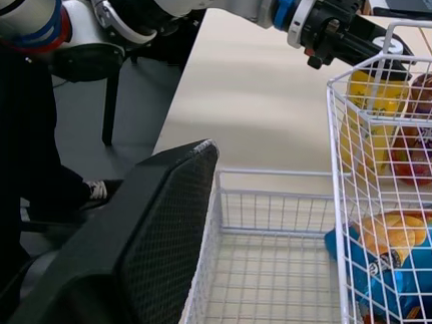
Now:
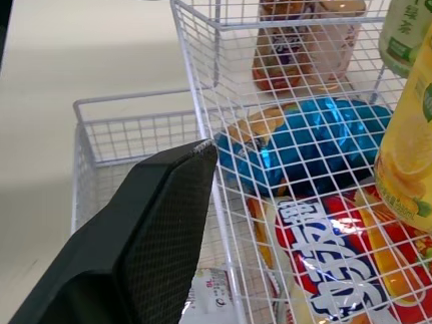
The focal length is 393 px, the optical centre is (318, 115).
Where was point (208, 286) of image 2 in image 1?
out of view
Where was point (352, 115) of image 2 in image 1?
out of view
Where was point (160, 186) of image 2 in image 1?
on the gripper
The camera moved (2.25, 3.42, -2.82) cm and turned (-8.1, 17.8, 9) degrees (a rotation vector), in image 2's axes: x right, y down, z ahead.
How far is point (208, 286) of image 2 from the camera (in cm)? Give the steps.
In image 1: out of view, so can't triangulate
Depth ≈ 28.2 cm
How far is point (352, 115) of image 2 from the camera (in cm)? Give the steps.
In image 1: out of view, so can't triangulate
Depth ≈ 31.9 cm
